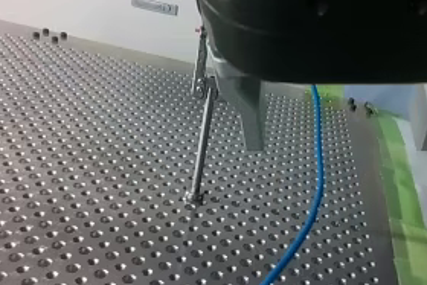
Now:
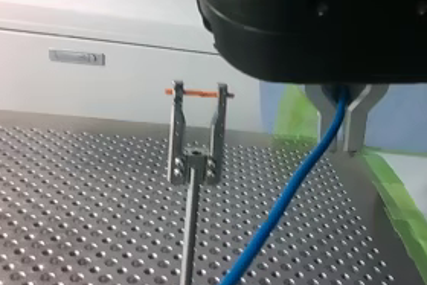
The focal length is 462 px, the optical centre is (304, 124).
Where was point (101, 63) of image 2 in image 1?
[174, 13]
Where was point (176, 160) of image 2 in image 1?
[196, 78]
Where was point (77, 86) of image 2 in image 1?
[151, 31]
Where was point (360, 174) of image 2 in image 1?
[369, 131]
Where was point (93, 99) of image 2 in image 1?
[164, 44]
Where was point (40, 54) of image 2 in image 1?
out of view
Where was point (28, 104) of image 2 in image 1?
[110, 42]
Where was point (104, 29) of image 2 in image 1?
out of view
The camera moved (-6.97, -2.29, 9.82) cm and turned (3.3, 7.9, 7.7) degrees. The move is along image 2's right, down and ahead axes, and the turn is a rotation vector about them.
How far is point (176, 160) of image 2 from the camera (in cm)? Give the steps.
Match in image 1: (196, 78)
Lens distortion: small
Corrected for the turn = (196, 78) rotated by (-3.3, -7.9, -7.7) degrees = (123, 123)
Disparity in x = 123 - 176 = -53 px
Pixels from centre = 123 - 304 = -181 px
Depth = (focal length × move right - pixels from centre × move ahead) / disparity = (462 × (-6.97) - (-181) × 9.82) / (-53) = (-3220.14 - (-1777.42)) / (-53) = -1442.72 / (-53) = 27.2 cm
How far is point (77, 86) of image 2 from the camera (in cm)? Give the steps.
Match in image 1: (151, 31)
Lens distortion: small
Corrected for the turn = (151, 31) rotated by (-3.3, -7.9, -7.7) degrees = (68, 80)
Disparity in x = 68 - 77 = -9 px, too small to triangulate
Depth by eye ≈ 107.8 cm
